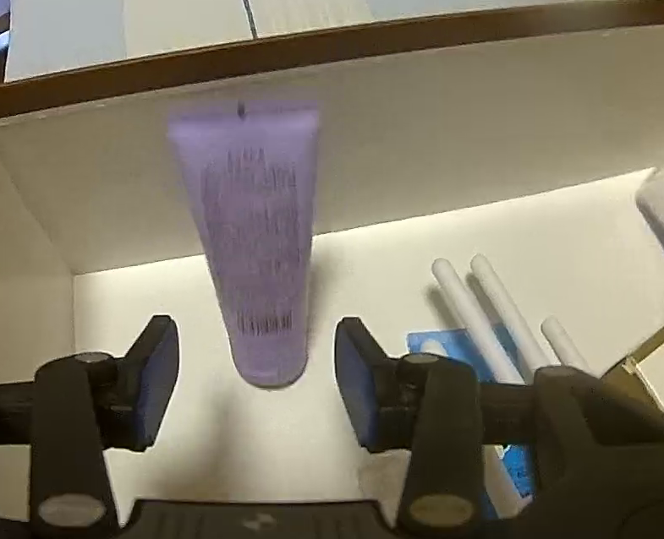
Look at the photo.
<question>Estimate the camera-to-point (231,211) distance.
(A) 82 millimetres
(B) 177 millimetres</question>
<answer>B</answer>
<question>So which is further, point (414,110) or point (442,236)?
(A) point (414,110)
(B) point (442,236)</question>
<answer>B</answer>
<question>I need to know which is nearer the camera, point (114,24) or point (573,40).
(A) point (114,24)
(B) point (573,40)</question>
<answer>B</answer>
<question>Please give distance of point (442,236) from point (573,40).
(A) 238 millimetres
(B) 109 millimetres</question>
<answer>B</answer>
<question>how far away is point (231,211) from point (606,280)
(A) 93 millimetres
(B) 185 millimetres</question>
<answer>B</answer>
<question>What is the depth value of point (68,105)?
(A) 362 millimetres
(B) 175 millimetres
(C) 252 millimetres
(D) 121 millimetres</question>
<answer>B</answer>
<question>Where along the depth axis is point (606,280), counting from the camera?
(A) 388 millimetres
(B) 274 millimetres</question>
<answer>B</answer>
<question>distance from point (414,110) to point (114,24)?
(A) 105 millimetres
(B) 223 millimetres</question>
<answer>B</answer>
